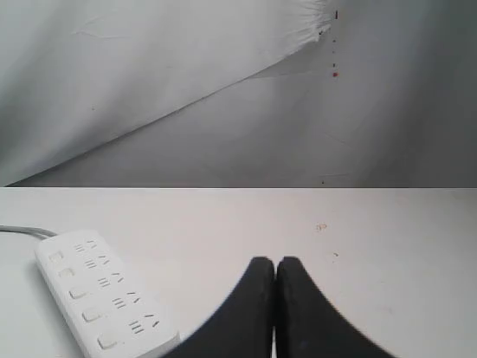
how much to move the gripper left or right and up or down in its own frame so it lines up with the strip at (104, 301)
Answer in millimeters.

Move 159 millimeters to the left and 172 millimeters down.

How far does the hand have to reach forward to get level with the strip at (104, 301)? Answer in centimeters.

25.4 centimeters in the pointing direction.

